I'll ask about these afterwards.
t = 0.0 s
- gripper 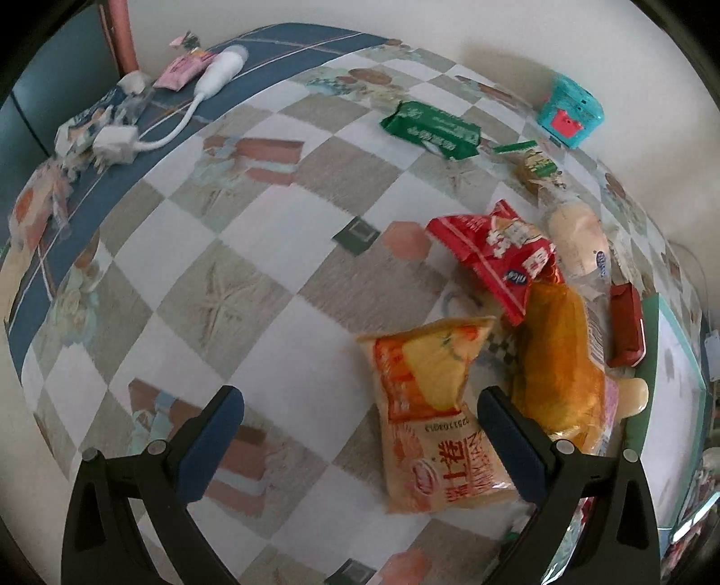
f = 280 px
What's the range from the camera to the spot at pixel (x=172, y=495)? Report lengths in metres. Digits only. 0.043
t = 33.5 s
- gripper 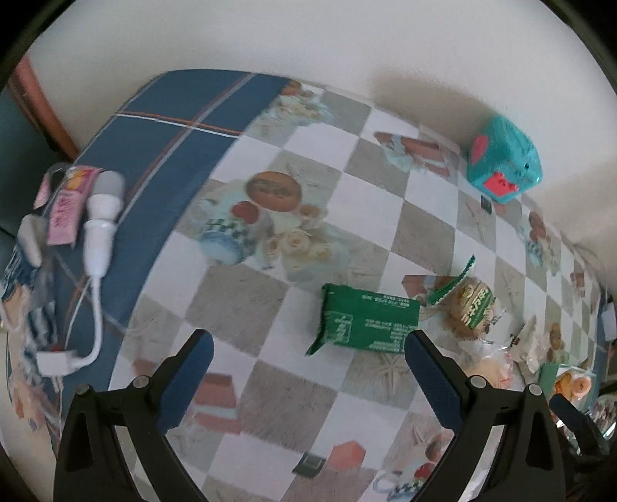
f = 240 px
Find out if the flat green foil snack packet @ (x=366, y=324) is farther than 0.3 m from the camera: nope
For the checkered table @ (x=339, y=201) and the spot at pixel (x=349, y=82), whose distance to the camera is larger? spot at pixel (x=349, y=82)
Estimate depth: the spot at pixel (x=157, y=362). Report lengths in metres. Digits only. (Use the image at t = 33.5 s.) 0.155
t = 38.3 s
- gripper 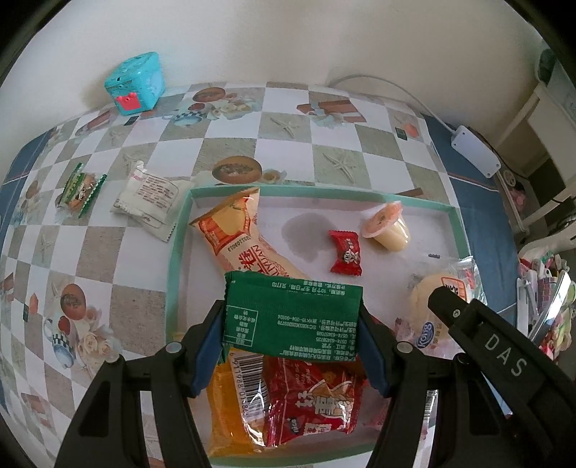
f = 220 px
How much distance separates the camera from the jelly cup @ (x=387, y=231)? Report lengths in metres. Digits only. 0.180
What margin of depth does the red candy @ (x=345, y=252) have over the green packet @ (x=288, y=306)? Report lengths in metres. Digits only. 0.086
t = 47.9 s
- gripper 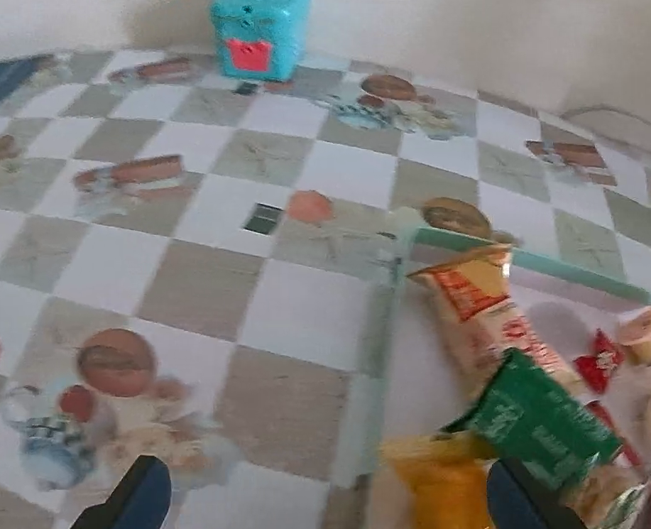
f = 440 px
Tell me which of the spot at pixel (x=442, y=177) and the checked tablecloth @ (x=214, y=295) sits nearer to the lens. checked tablecloth @ (x=214, y=295)
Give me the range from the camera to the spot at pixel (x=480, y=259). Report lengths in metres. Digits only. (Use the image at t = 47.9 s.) 0.237
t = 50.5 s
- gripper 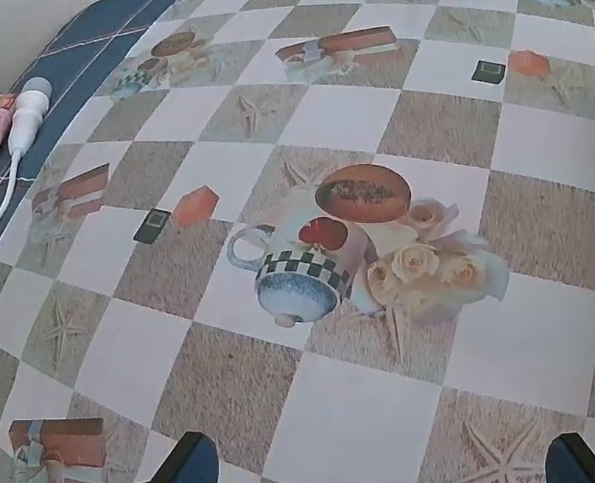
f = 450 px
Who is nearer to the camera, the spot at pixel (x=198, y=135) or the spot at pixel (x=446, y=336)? spot at pixel (x=446, y=336)
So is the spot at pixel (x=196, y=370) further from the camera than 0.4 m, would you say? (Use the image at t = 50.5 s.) nope
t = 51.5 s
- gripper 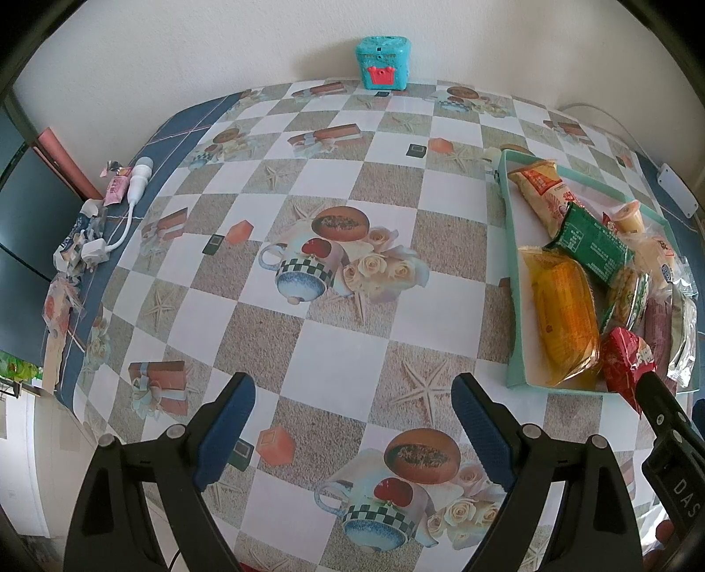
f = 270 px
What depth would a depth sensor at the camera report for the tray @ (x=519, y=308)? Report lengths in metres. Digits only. 0.159
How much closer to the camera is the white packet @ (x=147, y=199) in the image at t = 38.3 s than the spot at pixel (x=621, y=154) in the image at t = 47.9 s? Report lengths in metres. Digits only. 0.207
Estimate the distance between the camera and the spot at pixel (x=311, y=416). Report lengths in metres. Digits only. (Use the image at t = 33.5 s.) 0.155
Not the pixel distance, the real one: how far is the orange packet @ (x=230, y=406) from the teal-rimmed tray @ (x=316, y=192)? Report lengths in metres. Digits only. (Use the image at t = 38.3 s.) 0.183
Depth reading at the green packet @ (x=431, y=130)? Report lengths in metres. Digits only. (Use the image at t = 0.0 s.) 0.179
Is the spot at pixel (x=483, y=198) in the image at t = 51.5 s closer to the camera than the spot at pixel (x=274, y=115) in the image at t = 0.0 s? nope
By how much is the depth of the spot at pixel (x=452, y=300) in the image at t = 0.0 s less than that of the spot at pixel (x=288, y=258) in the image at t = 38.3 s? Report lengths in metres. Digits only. 0.035
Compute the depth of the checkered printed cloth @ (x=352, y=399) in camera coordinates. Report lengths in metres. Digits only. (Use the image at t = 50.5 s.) 0.190
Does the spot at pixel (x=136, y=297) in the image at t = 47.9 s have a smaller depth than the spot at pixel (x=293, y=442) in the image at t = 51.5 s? nope
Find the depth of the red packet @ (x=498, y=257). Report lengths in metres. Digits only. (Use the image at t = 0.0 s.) 0.129
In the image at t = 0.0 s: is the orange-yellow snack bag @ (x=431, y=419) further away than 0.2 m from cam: nope
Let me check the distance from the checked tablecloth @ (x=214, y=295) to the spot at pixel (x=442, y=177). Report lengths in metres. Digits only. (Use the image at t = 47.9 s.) 0.197
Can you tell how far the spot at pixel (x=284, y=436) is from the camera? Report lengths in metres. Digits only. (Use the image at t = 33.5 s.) 0.148
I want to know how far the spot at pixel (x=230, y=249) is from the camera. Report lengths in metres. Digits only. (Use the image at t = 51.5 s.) 0.248
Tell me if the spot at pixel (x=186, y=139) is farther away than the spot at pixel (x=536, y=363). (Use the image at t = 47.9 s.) yep
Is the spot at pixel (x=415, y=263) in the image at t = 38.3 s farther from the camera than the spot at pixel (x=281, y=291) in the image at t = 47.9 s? nope
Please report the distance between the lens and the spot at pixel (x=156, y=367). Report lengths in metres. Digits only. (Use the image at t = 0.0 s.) 0.125
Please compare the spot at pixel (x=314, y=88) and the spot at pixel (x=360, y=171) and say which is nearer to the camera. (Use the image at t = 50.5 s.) spot at pixel (x=360, y=171)
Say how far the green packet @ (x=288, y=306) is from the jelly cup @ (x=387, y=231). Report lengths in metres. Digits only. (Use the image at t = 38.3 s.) 0.126
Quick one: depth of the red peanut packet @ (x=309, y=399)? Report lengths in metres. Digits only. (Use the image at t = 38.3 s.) 0.119
